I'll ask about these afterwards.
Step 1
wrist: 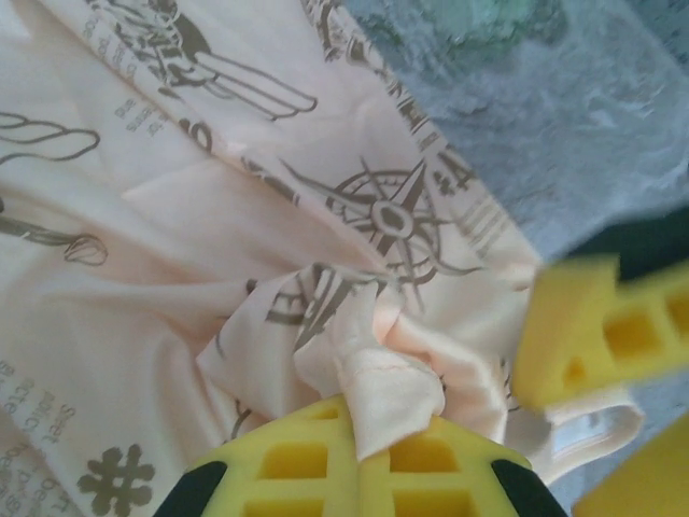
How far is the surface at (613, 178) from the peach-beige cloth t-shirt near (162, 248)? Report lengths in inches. 14.0 inches.
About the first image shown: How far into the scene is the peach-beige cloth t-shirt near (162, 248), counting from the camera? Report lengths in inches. 6.3 inches.
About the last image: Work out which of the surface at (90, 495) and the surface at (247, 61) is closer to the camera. The surface at (90, 495).
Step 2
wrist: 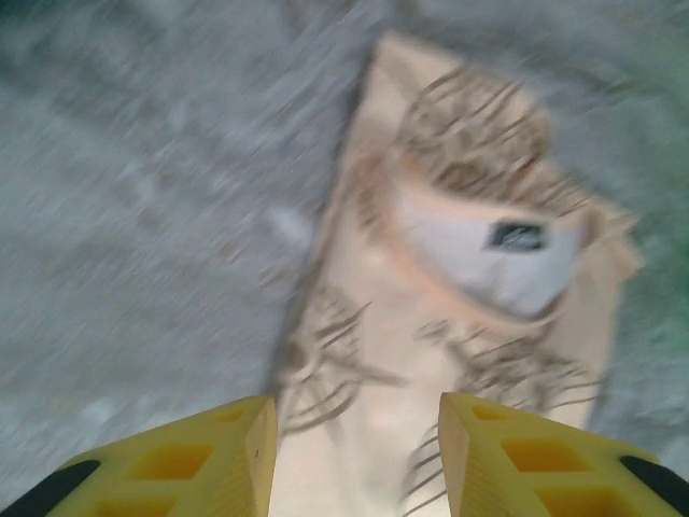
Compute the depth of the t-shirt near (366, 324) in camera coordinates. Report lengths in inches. 8.9 inches.
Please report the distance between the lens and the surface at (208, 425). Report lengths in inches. 3.0 inches.
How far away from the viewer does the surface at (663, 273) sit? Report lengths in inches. 14.4 inches.
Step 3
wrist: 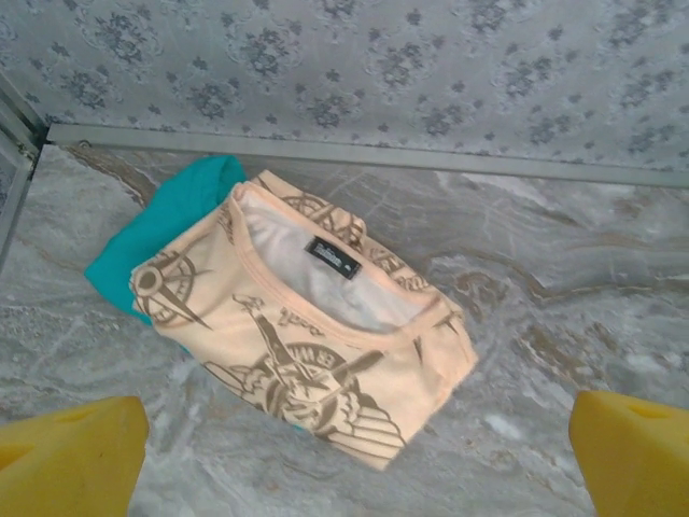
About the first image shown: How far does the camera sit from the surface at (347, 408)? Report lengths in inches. 3.2 inches.
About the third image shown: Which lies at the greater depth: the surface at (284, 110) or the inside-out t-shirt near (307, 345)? The surface at (284, 110).
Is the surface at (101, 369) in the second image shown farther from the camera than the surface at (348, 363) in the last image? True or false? False.
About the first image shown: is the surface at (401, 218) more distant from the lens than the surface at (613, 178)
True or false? False.
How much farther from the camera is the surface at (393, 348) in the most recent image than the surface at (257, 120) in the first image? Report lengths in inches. 3.9 inches.
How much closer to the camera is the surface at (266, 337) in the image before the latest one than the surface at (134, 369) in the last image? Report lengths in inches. 5.4 inches.
